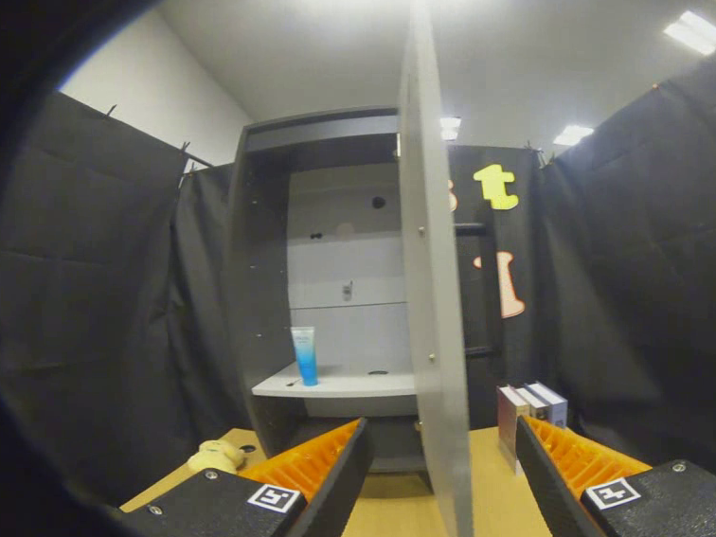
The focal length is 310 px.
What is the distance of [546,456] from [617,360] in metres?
1.070

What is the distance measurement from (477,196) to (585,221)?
0.475m

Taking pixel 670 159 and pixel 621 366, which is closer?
pixel 670 159

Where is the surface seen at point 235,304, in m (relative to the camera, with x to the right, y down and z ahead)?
(-0.258, 0.078, 0.589)

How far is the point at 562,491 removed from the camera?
0.053 metres

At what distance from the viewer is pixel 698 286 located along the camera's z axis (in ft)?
1.293

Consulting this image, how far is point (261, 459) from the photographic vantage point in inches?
26.51

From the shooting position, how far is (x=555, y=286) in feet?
3.536

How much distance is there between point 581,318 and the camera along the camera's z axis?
92.6cm

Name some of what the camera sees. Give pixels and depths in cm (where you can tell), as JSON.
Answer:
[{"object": "black handle", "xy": [490, 289]}, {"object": "blue tube", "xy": [305, 355], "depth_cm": 57.9}, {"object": "grey cabinet", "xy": [279, 289], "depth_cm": 78.8}]

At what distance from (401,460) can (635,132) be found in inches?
47.55

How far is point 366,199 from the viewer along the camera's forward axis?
810 mm

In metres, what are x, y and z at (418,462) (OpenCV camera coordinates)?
(0.085, 0.437, 0.477)

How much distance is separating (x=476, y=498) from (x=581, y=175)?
1.277 meters

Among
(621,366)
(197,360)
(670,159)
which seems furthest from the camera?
(197,360)

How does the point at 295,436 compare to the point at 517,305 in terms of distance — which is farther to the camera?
the point at 517,305

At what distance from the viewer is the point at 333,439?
120 millimetres

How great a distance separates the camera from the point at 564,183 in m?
1.009
